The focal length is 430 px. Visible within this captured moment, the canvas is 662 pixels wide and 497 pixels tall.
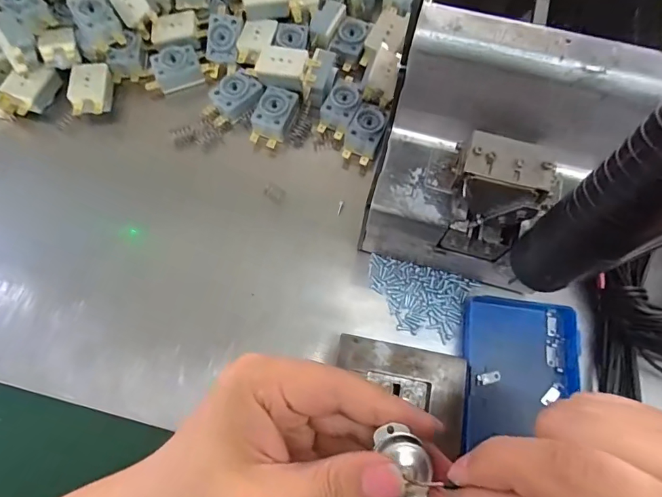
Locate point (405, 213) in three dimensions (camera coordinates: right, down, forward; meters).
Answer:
(0.041, -0.019, 0.235)

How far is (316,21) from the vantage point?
35.8 cm

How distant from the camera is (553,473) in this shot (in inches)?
5.18

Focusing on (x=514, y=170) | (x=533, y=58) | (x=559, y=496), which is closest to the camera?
(x=559, y=496)

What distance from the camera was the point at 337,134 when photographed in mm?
335

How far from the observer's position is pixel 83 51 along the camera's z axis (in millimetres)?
351

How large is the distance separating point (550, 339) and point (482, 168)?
0.470 feet

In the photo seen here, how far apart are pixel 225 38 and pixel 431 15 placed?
21.4 centimetres

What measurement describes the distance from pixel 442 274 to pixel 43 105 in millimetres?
343

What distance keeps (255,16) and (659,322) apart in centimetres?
37.2

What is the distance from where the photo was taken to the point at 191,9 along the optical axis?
0.36 m

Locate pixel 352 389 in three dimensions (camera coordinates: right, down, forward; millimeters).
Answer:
(9, 60, 180)

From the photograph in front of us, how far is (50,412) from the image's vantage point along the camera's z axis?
36.09 inches

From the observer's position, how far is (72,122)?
348mm

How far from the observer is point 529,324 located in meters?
0.29

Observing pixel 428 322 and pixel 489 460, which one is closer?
pixel 489 460

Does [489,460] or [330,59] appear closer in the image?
[489,460]

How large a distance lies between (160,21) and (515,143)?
30.8 centimetres

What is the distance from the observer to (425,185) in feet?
0.79

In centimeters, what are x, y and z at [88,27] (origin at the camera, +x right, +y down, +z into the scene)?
(-19.0, -17.3, 33.3)

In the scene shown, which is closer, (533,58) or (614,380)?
(533,58)

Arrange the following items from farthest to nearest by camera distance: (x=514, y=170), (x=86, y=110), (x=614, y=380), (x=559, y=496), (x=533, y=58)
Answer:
(x=86, y=110) → (x=614, y=380) → (x=514, y=170) → (x=533, y=58) → (x=559, y=496)
